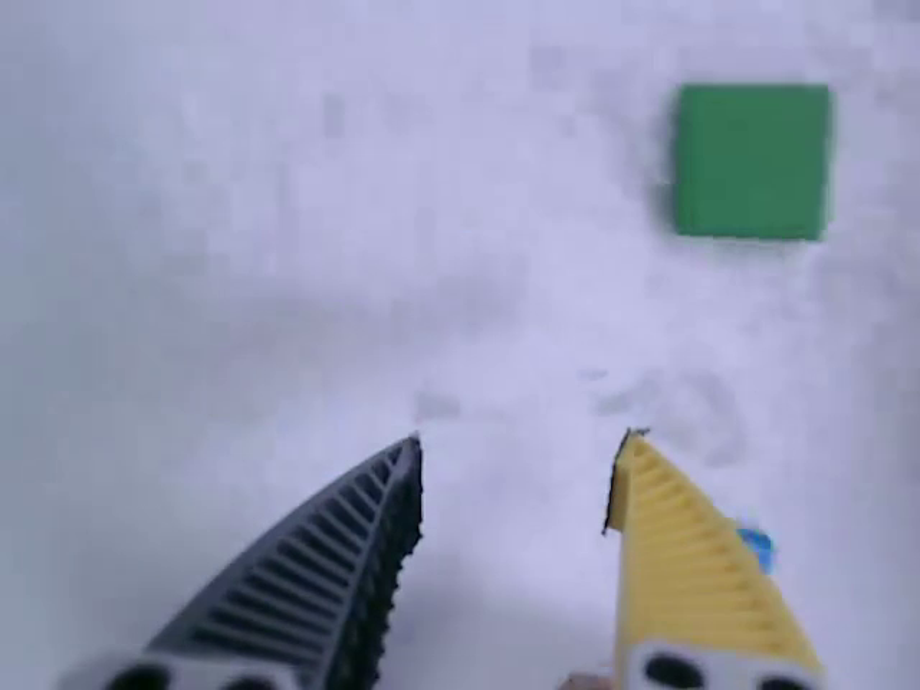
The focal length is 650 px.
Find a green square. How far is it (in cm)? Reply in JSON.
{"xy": [749, 157], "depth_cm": 15.7}
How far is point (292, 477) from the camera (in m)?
0.20
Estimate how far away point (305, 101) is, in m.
0.18
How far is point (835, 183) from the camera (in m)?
0.17
